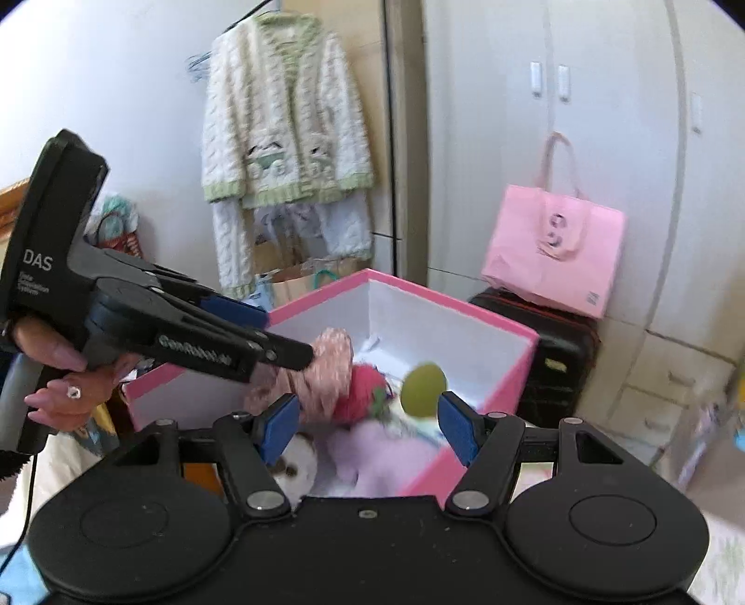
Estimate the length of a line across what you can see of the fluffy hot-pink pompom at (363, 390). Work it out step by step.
Physical size ≈ 5.3 cm
Endpoints: (349, 423), (374, 366)
Size in pixels = √((374 - 349)² + (423 - 366)²) = 62 px
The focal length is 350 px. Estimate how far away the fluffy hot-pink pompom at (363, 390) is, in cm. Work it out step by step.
Depth = focal length × physical size / size in pixels = 350 × 5.3 / 62 = 29.9 cm
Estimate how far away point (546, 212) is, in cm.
71.8
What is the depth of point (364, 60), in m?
0.96
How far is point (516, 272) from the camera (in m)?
0.77
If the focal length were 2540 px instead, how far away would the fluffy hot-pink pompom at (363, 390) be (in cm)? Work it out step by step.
Depth = focal length × physical size / size in pixels = 2540 × 5.3 / 62 = 217.1 cm
